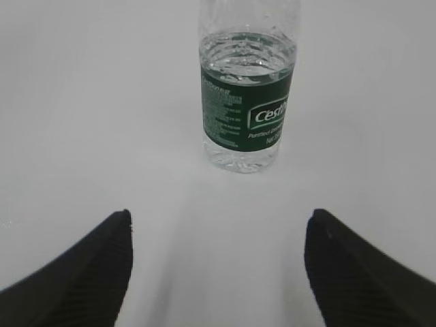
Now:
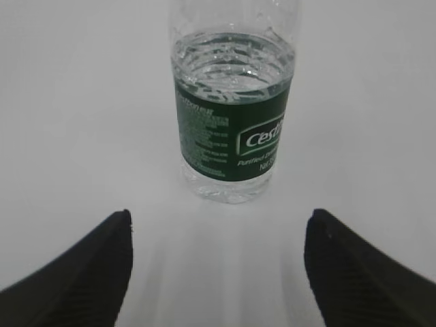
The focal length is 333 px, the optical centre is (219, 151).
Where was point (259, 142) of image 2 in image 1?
[266, 119]
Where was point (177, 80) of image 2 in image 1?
[203, 67]
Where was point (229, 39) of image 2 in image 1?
[245, 37]
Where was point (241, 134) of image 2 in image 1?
[251, 111]
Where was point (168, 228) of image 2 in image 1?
[191, 189]
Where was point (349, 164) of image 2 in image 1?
[344, 146]
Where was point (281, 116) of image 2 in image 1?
[285, 98]
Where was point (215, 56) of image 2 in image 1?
[234, 50]
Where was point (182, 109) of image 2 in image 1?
[206, 90]
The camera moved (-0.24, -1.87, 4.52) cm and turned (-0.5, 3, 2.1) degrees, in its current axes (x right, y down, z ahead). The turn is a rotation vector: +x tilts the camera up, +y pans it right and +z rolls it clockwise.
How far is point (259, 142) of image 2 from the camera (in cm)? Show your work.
Match in image 1: (266, 119)
Lens distortion: small
Without the rotation = (266, 119) rotated by (0.5, -3, -2.1) degrees = (247, 115)
Parallax in y = 115 − 142 = -27 px
Pixels from centre = 115 − 151 = -36 px
Depth = (focal length × move down − pixels from centre × move ahead) ÷ parallax = (333 × (-1.87) − (-36) × 4.52) ÷ (-27) = (-622.71 − (-162.72)) ÷ (-27) = -459.99 ÷ (-27) = 17.0 cm
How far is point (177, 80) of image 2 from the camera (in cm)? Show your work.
Match in image 1: (203, 67)
Lens distortion: small
Without the rotation = (203, 67) rotated by (0.5, -3, -2.1) degrees = (182, 65)
Parallax in y = 65 − 80 = -15 px
Pixels from centre = 65 − 151 = -86 px
Depth = (focal length × move down − pixels from centre × move ahead) ÷ parallax = (333 × (-1.87) − (-86) × 4.52) ÷ (-15) = (-622.71 − (-388.72)) ÷ (-15) = -233.99 ÷ (-15) = 15.6 cm
